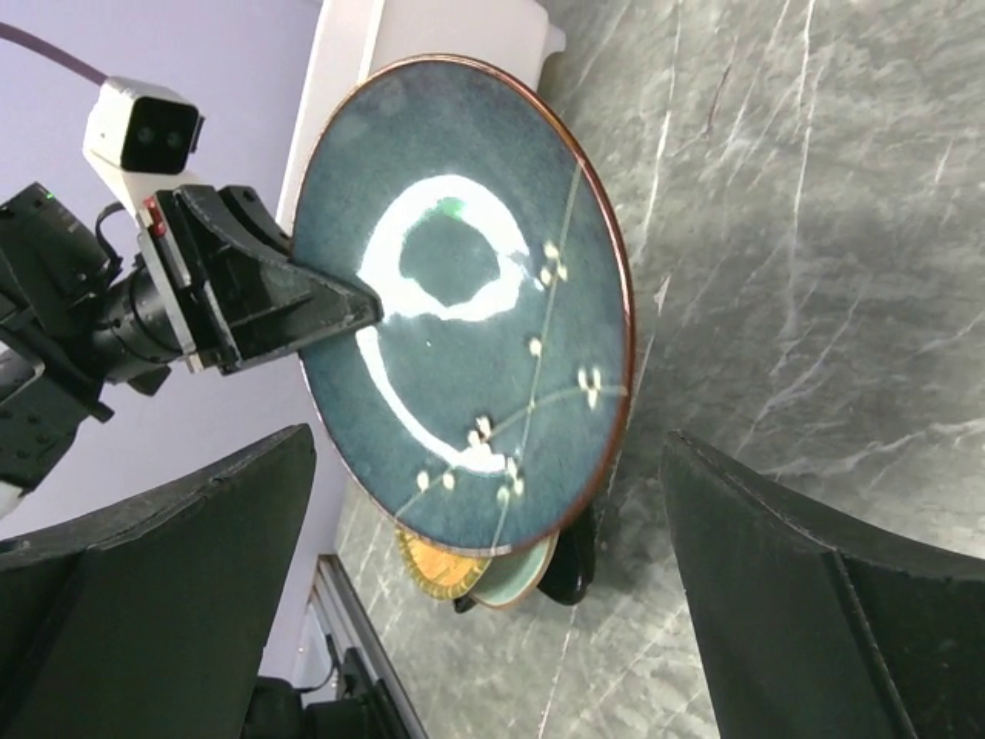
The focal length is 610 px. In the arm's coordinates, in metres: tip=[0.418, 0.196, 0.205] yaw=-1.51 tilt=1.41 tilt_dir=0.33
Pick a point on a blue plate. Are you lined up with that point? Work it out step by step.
Blue plate: at (473, 408)
Going straight down, the gripper lands at: (898, 506)
Gap right in the picture ≈ -0.105 m
Gap up in the picture ≈ 0.046 m
Picture right, in the arm's axes = (cos(yaw), sin(yaw)) = (cos(-1.51), sin(-1.51)) = (0.061, -0.998)
Picture up, in the arm's axes = (-sin(yaw), cos(yaw)) = (0.998, 0.061)
Move = gap right × picture right + gap up × picture up = -0.105 × (0.061, -0.998) + 0.046 × (0.998, 0.061) = (0.040, 0.108) m
Goal = tip + move = (0.418, 0.196) + (0.040, 0.108) = (0.458, 0.304) m
Distance to move = √(0.040² + 0.108²) = 0.115 m
Lined up (within 0.02 m)? 0.115 ≥ 0.02, so no
